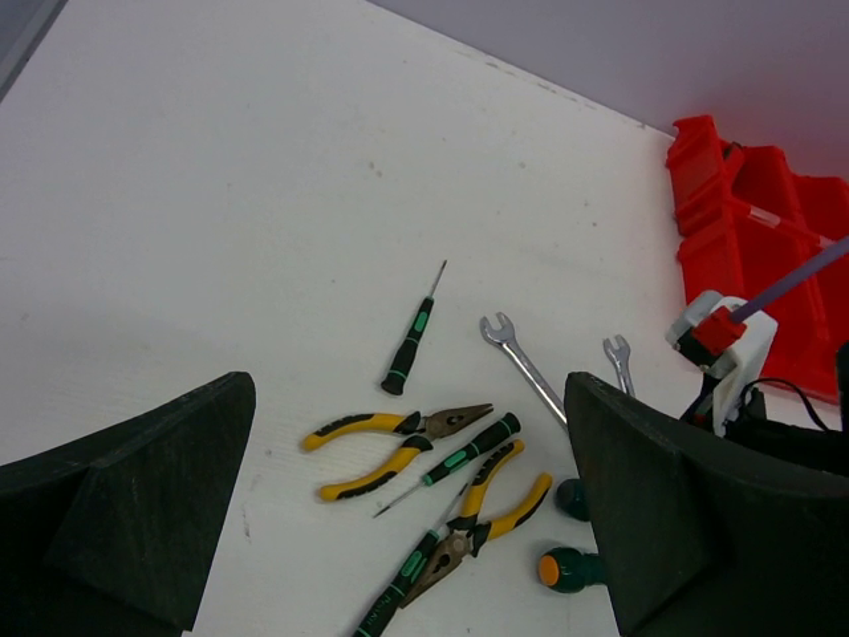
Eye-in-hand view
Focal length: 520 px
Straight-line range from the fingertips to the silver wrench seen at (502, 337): 34 cm.
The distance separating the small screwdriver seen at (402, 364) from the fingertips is 28 cm.
